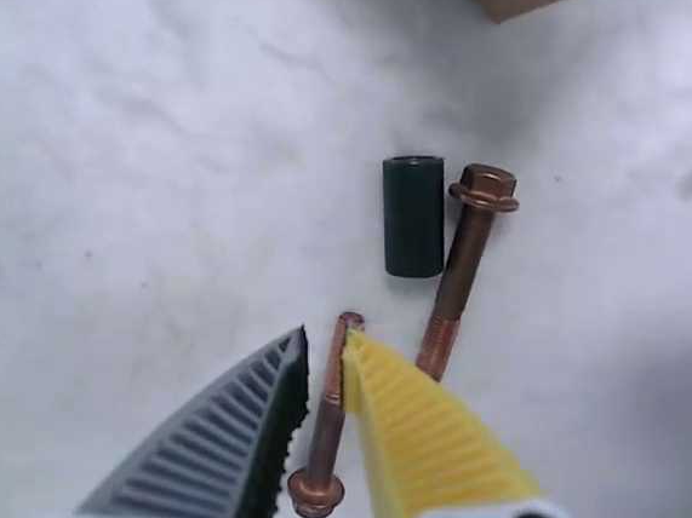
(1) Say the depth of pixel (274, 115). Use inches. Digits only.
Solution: 6.5
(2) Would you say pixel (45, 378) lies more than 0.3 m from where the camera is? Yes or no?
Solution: No.
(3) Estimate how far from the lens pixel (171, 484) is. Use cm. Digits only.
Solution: 8.4
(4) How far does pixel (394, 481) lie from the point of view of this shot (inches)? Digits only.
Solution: 3.5
